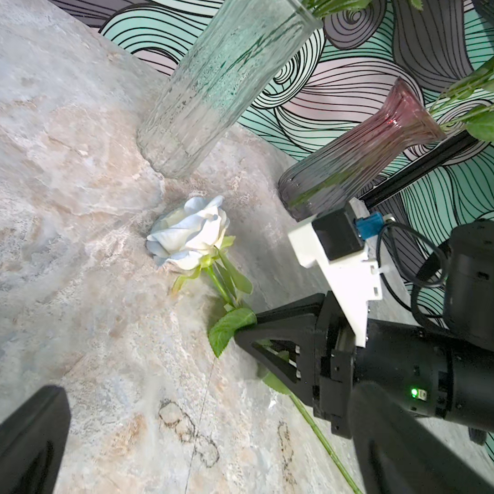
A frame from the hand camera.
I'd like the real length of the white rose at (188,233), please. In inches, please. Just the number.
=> 3.0
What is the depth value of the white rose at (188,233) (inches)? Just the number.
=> 10.6
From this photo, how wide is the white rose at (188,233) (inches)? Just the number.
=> 1.9
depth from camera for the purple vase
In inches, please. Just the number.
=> 18.7
